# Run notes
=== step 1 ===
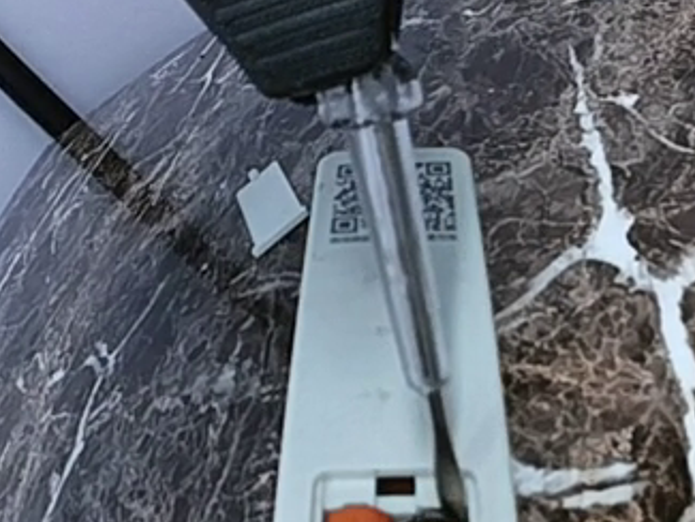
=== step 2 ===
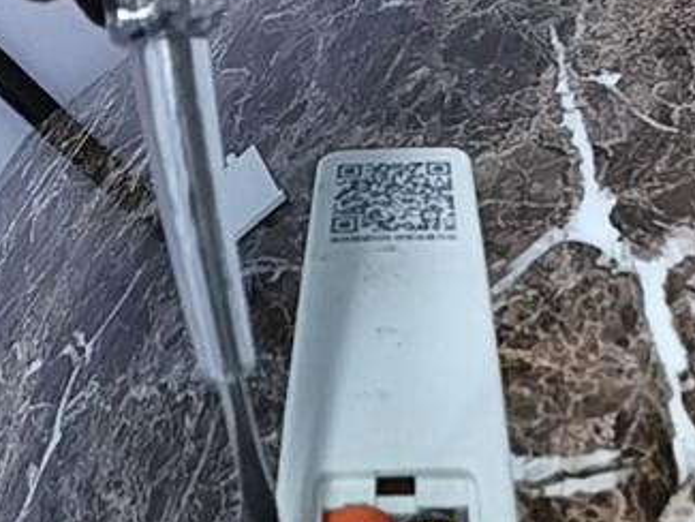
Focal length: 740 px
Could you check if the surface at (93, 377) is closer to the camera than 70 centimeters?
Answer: Yes
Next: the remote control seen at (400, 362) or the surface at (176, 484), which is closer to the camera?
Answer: The remote control seen at (400, 362) is closest.
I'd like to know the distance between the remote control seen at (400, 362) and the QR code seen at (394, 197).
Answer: ~4.6 centimeters
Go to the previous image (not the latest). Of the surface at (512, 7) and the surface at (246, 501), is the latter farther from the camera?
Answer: No
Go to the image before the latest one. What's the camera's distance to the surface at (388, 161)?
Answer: The camera is 8.9 centimeters from the surface at (388, 161).
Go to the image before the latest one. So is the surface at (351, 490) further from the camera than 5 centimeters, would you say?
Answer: Yes
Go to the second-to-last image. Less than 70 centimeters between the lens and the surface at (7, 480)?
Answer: Yes
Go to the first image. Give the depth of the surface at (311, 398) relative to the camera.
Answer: About 11.6 centimeters from the camera.
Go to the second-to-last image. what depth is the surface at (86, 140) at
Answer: 64.1 centimeters.
